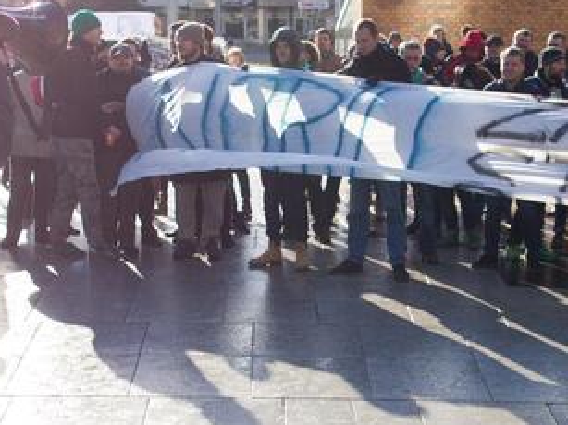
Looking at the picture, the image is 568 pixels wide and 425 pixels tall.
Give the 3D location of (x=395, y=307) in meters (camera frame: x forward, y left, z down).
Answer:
(8.45, -0.76, 0.65)

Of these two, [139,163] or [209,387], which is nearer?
[209,387]

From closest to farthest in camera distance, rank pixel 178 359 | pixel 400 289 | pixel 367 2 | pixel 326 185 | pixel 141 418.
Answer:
pixel 141 418, pixel 178 359, pixel 400 289, pixel 326 185, pixel 367 2

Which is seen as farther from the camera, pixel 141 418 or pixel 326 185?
pixel 326 185

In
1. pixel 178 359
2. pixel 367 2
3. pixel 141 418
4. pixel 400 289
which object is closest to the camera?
pixel 141 418

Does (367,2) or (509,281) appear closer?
(509,281)

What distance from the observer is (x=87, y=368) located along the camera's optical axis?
271 inches

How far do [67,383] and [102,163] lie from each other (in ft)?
13.5

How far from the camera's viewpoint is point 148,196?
11251 mm

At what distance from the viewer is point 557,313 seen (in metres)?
8.29

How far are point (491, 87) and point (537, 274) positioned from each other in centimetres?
152

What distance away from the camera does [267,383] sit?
6557 millimetres

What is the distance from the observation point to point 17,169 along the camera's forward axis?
35.9 ft

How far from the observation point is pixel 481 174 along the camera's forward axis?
879cm

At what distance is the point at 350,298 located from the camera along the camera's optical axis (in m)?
8.75

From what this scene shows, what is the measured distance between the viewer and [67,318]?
8158mm

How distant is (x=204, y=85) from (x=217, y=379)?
380cm

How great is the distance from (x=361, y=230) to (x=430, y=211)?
34.0 inches

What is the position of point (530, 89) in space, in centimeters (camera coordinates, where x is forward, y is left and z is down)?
(971, -193, -97)

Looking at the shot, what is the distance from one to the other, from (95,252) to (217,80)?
1.80 meters

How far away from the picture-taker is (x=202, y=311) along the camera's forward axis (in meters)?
8.35

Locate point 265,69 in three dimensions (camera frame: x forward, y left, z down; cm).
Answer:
(1000, 14, -114)

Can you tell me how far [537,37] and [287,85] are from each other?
11.4 m
